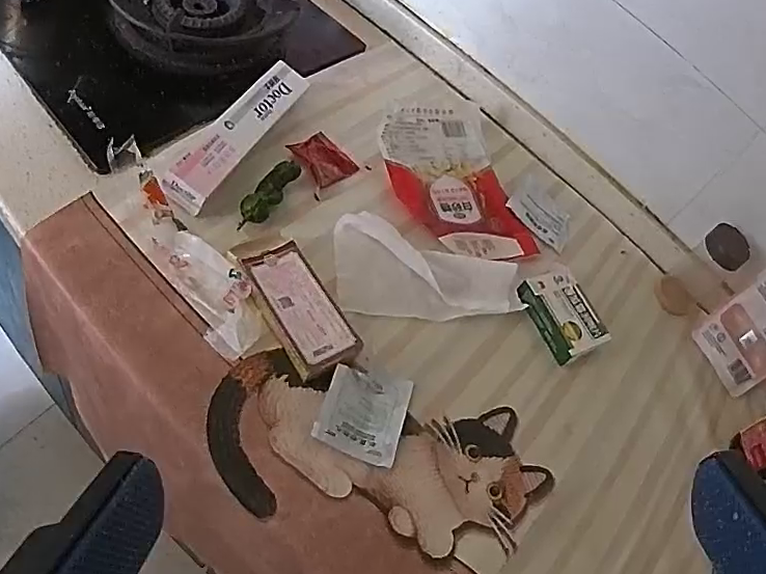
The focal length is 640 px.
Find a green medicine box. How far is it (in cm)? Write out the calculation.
Pixel: (565, 311)
Opposite edges: (541, 274), (585, 353)
Span in the image = sqrt((585 - 541)^2 + (353 - 274)^2) = 90 px
True span: about 10.6 cm
Depth = focal length * true span / span in the image = 640 * 10.6 / 90 = 75.4 cm
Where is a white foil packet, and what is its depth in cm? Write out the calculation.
Pixel: (362, 415)
Opposite edges: (323, 404), (402, 427)
Span in the image = sqrt((402 - 323)^2 + (427 - 404)^2) = 82 px
True span: about 7.8 cm
Depth = focal length * true span / span in the image = 640 * 7.8 / 82 = 60.9 cm
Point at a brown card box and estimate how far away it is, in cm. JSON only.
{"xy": [300, 306], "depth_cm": 60.3}
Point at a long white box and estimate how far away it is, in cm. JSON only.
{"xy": [238, 135], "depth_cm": 67.0}
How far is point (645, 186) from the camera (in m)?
0.813
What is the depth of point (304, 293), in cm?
61.0
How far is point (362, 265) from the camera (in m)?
0.655
